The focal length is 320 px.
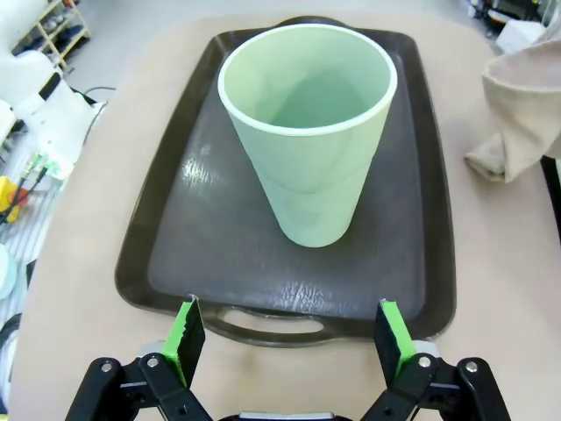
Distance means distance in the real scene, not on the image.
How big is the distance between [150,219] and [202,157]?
0.088 metres

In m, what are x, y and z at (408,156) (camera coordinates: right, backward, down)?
(0.124, -0.300, -0.062)

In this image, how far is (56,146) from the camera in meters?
0.480

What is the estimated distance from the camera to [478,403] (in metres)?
0.068

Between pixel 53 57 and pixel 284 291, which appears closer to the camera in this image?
pixel 284 291

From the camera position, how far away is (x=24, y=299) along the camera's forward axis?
1.425 ft

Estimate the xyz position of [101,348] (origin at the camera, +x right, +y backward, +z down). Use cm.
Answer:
(-17.4, -24.9, 12.4)

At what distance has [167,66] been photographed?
424 mm

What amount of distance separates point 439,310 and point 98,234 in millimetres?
338

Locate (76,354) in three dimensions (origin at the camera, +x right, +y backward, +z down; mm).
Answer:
(-206, -248, 136)

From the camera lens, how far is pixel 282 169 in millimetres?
155

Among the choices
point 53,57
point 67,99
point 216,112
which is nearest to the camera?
point 216,112

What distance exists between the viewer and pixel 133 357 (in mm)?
244

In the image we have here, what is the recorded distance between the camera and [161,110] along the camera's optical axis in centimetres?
37.6

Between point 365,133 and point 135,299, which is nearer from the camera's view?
point 365,133

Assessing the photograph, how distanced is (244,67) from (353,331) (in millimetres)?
194

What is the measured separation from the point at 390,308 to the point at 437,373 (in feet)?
0.122

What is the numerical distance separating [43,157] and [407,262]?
64.2 cm

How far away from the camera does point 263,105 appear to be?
7.74 inches

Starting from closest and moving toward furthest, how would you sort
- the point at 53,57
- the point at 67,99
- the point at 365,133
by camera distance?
1. the point at 365,133
2. the point at 67,99
3. the point at 53,57

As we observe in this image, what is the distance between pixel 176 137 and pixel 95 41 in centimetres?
296.2

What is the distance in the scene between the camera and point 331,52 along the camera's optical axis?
171 mm

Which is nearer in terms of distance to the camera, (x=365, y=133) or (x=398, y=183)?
(x=365, y=133)
